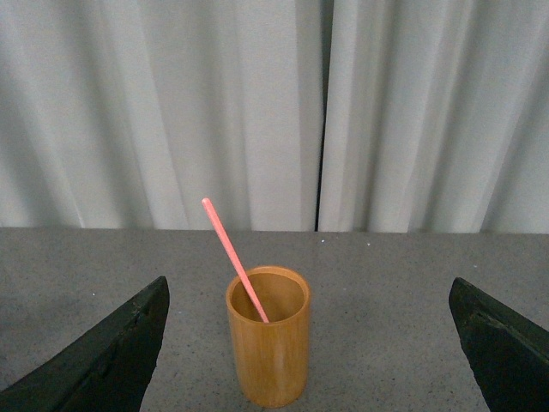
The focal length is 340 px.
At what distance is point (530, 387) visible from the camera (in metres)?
0.072

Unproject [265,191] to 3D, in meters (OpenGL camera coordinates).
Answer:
(-0.017, 0.033, -0.610)

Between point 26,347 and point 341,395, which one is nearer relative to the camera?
point 341,395

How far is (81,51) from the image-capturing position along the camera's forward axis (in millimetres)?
518

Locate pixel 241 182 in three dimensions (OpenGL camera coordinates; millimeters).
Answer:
(-63, 52, -639)

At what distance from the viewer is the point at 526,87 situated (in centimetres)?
48.7

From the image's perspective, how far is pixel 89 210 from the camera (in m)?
0.647

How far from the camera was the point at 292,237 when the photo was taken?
0.623 meters

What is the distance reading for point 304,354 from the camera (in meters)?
0.334

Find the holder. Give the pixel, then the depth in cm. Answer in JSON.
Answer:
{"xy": [267, 348], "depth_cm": 30.2}

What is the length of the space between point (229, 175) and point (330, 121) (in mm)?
213

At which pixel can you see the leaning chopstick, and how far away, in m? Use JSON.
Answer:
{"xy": [232, 255], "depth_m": 0.331}

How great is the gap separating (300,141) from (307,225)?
17.2 centimetres

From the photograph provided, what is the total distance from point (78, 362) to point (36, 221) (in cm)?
76.4

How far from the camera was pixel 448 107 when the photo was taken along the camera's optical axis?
548 millimetres

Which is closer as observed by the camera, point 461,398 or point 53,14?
point 461,398

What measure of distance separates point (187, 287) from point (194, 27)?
381 millimetres

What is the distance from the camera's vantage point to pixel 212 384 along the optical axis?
37.7 centimetres

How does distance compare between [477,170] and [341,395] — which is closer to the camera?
[341,395]
